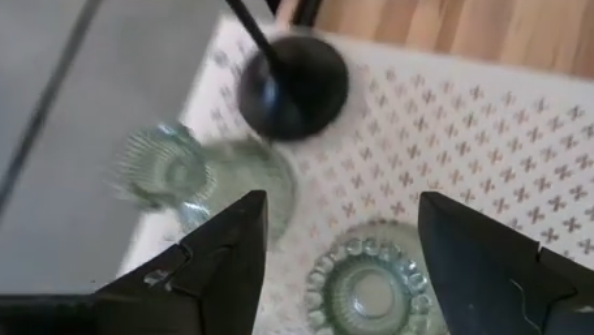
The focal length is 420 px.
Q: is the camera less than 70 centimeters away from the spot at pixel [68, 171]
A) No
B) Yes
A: A
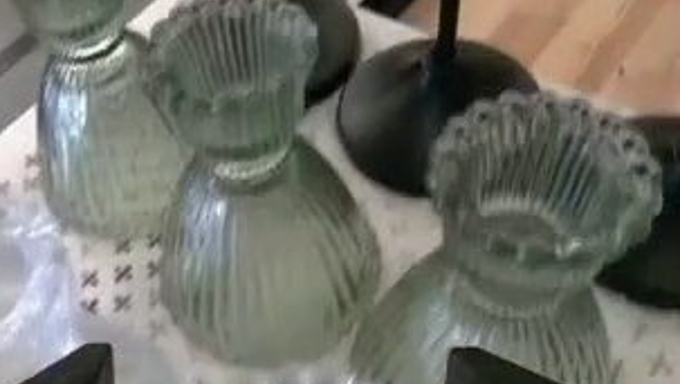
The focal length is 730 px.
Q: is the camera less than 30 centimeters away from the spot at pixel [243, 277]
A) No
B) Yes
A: B
